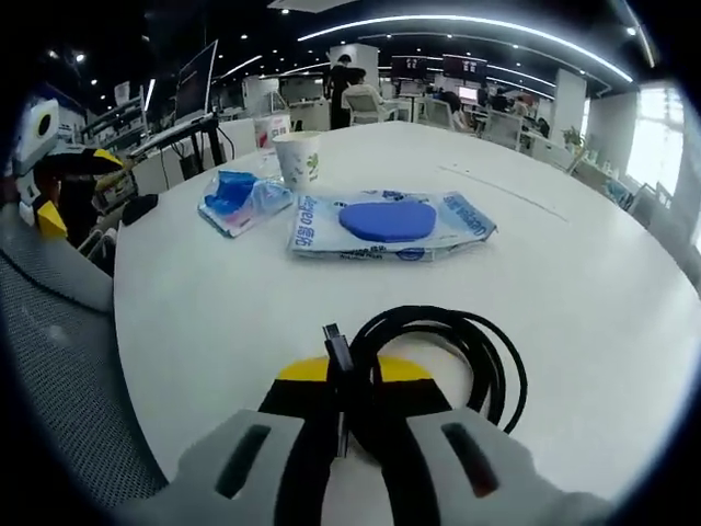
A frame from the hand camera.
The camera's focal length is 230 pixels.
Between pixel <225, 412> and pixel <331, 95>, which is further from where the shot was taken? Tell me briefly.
From the camera's viewpoint, the farther of pixel <331, 95> and pixel <225, 412> is pixel <331, 95>.
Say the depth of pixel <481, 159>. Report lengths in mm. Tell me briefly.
The depth of pixel <481, 159> is 507 mm.
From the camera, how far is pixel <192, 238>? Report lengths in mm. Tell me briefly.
The camera sees pixel <192, 238> at a depth of 244 mm.
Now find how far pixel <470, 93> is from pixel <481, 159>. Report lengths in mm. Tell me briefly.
The estimated distance from pixel <470, 93> to pixel <481, 159> is 2746 mm.
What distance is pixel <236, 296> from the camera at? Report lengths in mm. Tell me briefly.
From where the picture was taken, pixel <236, 296> is about 175 mm away.
